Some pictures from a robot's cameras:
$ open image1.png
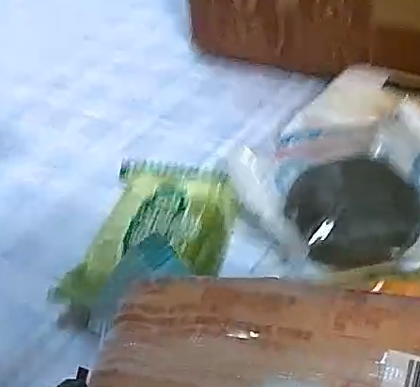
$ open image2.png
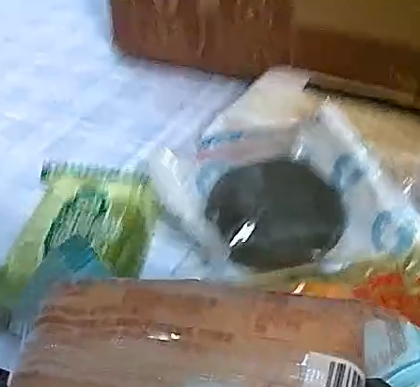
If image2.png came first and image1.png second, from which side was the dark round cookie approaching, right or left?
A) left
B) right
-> A) left
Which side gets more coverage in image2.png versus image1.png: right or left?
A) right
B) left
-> A) right
